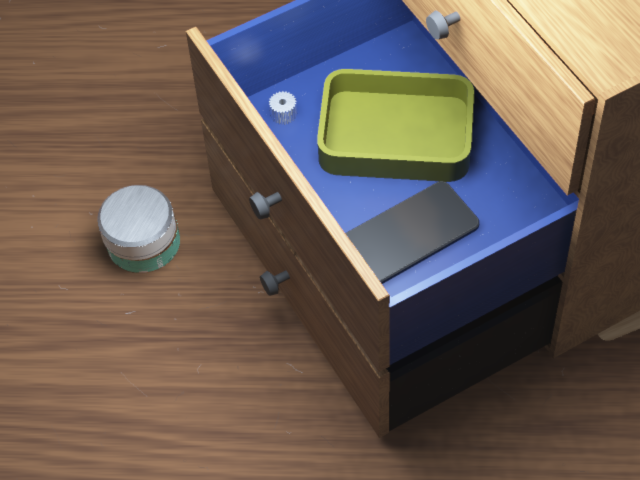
From the lens, the tray located at column 396, row 125 is about 1.56 m away.
In this image, the depth of the spot at pixel column 293, row 299 is roughly 1.58 m.
Of the spot at pixel column 461, row 2 and the gear located at column 283, row 108, the one with the larger depth is the gear located at column 283, row 108.
The can located at column 136, row 222 is at a depth of 1.61 m.
